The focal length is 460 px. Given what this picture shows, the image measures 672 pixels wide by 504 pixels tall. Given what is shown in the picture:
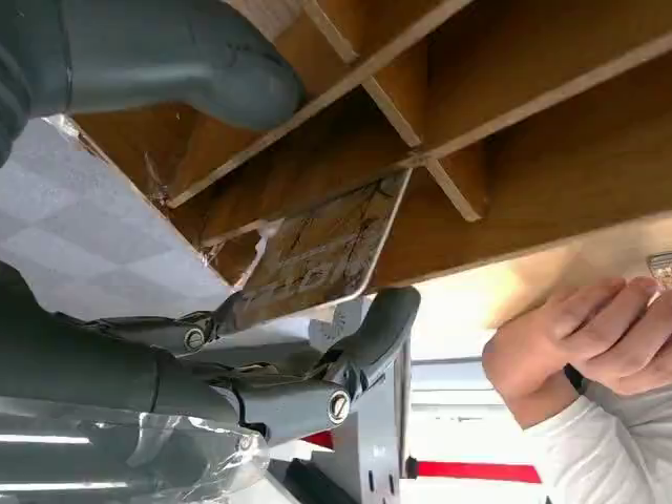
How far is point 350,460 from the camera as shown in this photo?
117.1 centimetres

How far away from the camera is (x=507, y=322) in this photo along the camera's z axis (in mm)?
583

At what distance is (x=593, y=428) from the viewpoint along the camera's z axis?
0.608 metres

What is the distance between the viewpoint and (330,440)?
1.242 metres

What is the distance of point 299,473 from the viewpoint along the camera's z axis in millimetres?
1186

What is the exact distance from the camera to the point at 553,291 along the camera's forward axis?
499 millimetres

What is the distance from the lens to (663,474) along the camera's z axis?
62.0cm
